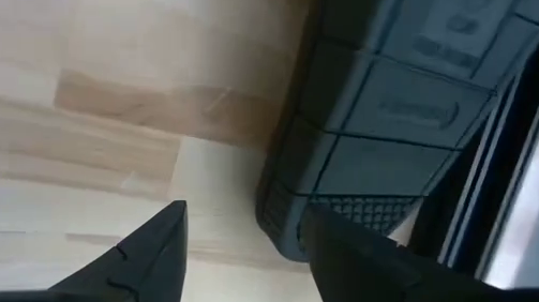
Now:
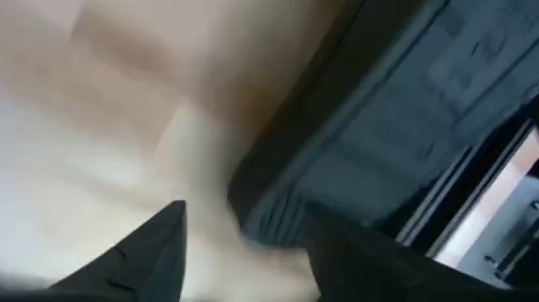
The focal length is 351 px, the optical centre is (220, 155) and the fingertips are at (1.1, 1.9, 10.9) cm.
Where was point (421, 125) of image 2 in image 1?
[437, 90]
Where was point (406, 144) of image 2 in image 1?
[425, 111]
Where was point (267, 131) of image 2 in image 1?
[274, 141]
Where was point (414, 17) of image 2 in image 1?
out of view
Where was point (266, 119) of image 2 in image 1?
[271, 129]
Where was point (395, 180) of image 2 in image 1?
[425, 156]
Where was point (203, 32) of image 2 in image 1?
[184, 65]
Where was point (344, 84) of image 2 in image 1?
[337, 71]
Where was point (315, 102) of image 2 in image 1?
[315, 97]
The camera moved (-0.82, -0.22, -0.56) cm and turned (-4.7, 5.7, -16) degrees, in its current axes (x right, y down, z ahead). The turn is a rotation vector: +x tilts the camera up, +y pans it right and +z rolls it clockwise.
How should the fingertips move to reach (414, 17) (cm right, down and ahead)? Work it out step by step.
Same point in image 1: out of view, so can't triangulate
Estimated depth ≈ 11.7 cm
Right of the camera ≈ 6.6 cm
Down from the camera ≈ -4.7 cm
Offset = (right, down, depth) − fingertips = (6.6, -4.7, 11.7) − (1.1, 1.9, 10.9) = (5.5, -6.6, 0.8) cm
Between the fingers? no
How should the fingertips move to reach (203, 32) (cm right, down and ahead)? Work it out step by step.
Same point in image 1: (184, 65)
Lens distortion: small
With the camera's turn undone = (184, 65) rotated by (4.7, -5.7, 16) degrees = (179, 21)
Shift in x = 179 − 203 = -24 px
Pixels from centre = 179 − 220 = -41 px
Depth = (focal length × move right − pixels from centre × move ahead) / shift = (351 × (-0.82) − (-41) × (-0.56)) / (-24) = (-287.82 − 22.96) / (-24) = -310.78 / (-24) = 12.9 cm
Right of the camera = (x − centre x) × depth / focal length = (203 − 220) × 12.9 / 351 = -0.6 cm
Down from the camera = (y − centre y) × depth / focal length = (32 − 155) × 12.9 / 351 = -4.5 cm
Offset = (right, down, depth) − fingertips = (-0.6, -4.5, 12.9) − (1.1, 1.9, 10.9) = (-1.7, -6.4, 2.0) cm
Between the fingers? no
